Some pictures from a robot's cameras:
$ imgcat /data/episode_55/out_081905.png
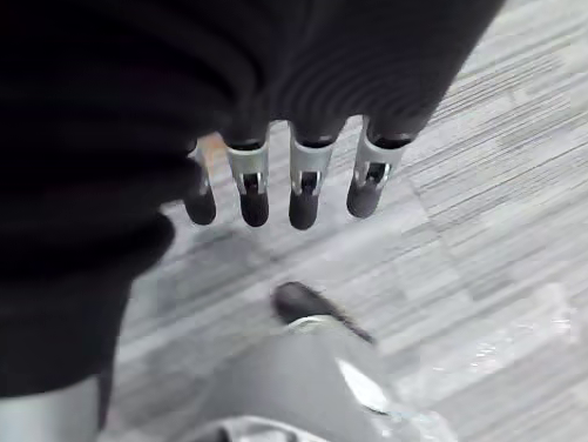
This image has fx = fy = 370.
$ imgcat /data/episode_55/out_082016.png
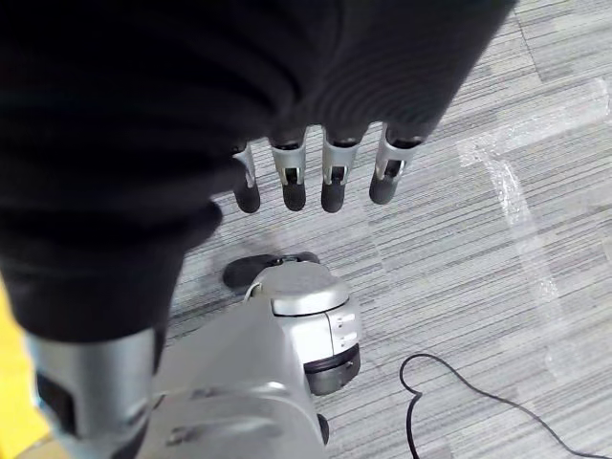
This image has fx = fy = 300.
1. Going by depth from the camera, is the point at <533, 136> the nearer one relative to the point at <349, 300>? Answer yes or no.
no
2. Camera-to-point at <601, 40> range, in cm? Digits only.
61.2
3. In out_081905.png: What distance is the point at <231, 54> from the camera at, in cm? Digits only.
6.7
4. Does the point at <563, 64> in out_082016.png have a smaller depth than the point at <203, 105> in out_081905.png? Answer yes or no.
no
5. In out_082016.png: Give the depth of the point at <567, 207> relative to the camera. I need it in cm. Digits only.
60.0
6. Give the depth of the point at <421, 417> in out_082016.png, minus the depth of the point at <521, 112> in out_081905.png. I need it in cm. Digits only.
-12.2
